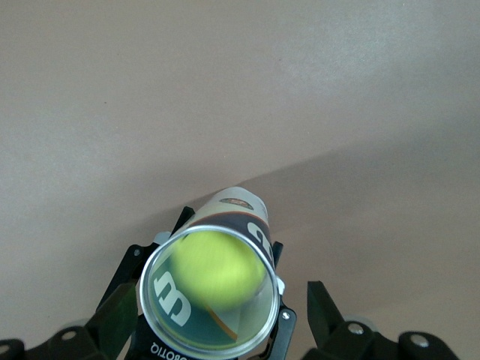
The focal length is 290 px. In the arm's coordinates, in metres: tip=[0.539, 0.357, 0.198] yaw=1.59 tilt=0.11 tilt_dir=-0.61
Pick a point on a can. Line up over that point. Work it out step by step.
Can: pixel (204, 330)
Where the gripper would land: (227, 265)
Offset right in the image ≈ -0.013 m
Offset up in the image ≈ -0.033 m
Image right, in the arm's axes = (cos(yaw), sin(yaw)) = (cos(1.59), sin(1.59)) = (-0.019, 1.000)
Image up, in the arm's axes = (-sin(yaw), cos(yaw)) = (-1.000, -0.019)
Move = offset right × image right + offset up × image up = -0.013 × (-0.019, 1.000) + (-0.033) × (-1.000, -0.019) = (0.033, -0.012) m
Target = tip + move = (0.539, 0.357) + (0.033, -0.012) = (0.572, 0.345) m
Length of the move = √(0.033² + (-0.012)²) = 0.035 m
Lined up already (within 0.02 m)? 0.035 ≥ 0.02, so no
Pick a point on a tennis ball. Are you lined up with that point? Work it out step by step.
Tennis ball: pixel (219, 273)
Where the gripper would land: (227, 265)
Offset right in the image ≈ -0.005 m
Offset up in the image ≈ -0.006 m
Image right, in the arm's axes = (cos(yaw), sin(yaw)) = (cos(1.59), sin(1.59)) = (-0.019, 1.000)
Image up, in the arm's axes = (-sin(yaw), cos(yaw)) = (-1.000, -0.019)
Move = offset right × image right + offset up × image up = -0.005 × (-0.019, 1.000) + (-0.006) × (-1.000, -0.019) = (0.006, -0.005) m
Target = tip + move = (0.539, 0.357) + (0.006, -0.005) = (0.545, 0.352) m
Length of the move = √(0.006² + (-0.005)²) = 0.008 m
Lined up (within 0.02 m)? 0.008 < 0.02, so yes
